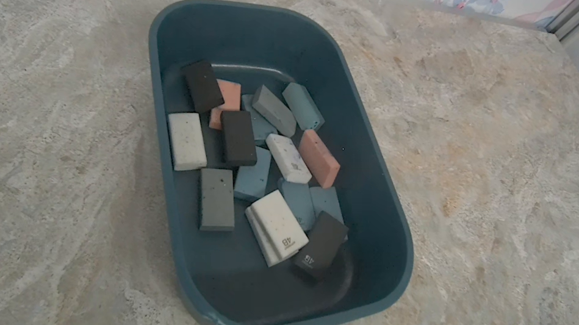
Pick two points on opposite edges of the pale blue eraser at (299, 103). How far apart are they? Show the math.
Physical size ≈ 4.9 cm
Opposite edges: (288, 84), (315, 129)
Apparent size = √((315 − 288)² + (129 − 84)²) = 52 px
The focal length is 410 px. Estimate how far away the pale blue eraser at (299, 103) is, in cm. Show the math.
Distance from the camera = focal length × physical size / apparent size = 410 × 4.9 / 52 = 38.6 cm
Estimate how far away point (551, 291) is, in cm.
39.9
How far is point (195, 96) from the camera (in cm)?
34.4
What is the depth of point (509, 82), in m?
0.57
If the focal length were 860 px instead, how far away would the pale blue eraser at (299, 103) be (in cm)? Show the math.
Distance from the camera = focal length × physical size / apparent size = 860 × 4.9 / 52 = 81.0 cm
